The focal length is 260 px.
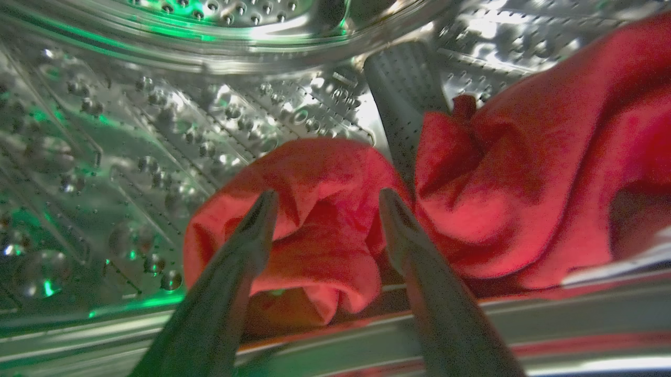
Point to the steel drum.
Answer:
[157, 131]

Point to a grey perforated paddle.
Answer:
(403, 88)

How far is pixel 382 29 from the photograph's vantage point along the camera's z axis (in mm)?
283

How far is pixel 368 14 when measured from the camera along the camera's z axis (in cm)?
27.3

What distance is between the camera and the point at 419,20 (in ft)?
0.886
